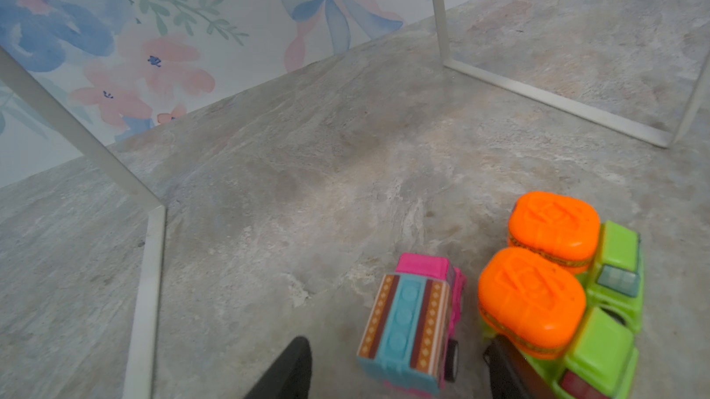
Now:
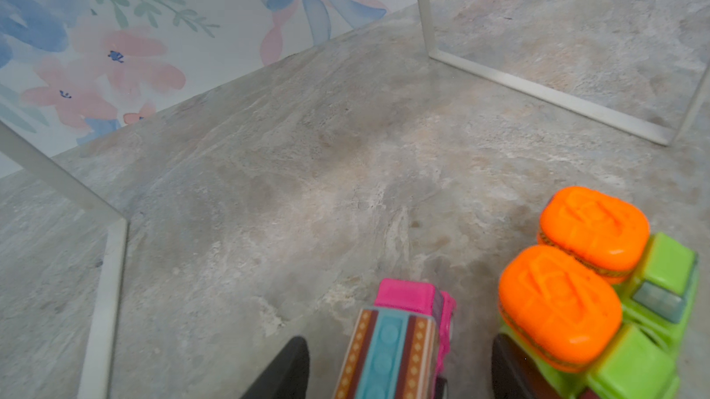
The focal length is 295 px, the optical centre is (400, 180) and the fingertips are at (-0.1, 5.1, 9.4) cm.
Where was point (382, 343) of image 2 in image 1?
[403, 301]
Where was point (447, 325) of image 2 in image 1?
[459, 297]
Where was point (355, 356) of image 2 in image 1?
[380, 311]
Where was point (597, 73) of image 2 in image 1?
[603, 81]
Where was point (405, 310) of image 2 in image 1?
[423, 276]
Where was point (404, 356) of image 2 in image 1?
[422, 310]
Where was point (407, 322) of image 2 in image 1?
[424, 285]
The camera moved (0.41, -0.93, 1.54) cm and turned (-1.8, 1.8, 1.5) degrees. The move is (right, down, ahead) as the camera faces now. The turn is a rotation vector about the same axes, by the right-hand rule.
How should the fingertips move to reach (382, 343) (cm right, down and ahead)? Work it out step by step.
Match in image 1: (403, 301)
Lens distortion: small
With the camera's turn undone = (403, 301) rotated by (1.8, -1.8, -1.5) degrees = (397, 290)
Shift in y = 290 - 343 = -53 px
Pixels from centre = 290 - 180 = 110 px
Depth = (focal length · move down - pixels from centre · move ahead) / shift = (295 · (-0.93) - 110 · 1.54) / (-53) = (-274.35 - 169.4) / (-53) = -443.75 / (-53) = 8.4 cm
Right of the camera ≈ -0.5 cm
Down from the camera ≈ 4.3 cm
Offset = (right, down, depth) - fingertips = (-0.5, 4.3, 8.4) - (-0.1, 5.1, 9.4) = (-0.4, -0.8, -1.0) cm
Between the fingers? maybe
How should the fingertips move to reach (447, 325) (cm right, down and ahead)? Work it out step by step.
Match in image 1: (459, 297)
Lens distortion: small
With the camera's turn undone = (459, 297) rotated by (1.8, -1.8, -1.5) degrees = (452, 284)
Shift in y = 284 - 325 = -41 px
Pixels from centre = 284 - 180 = 104 px
Depth = (focal length · move down - pixels from centre · move ahead) / shift = (295 · (-0.93) - 104 · 1.54) / (-41) = (-274.35 - 160.16) / (-41) = -434.51 / (-41) = 10.6 cm
Right of the camera ≈ 1.7 cm
Down from the camera ≈ 4.9 cm
Offset = (right, down, depth) - fingertips = (1.7, 4.9, 10.6) - (-0.1, 5.1, 9.4) = (1.8, -0.2, 1.2) cm
Between the fingers? maybe
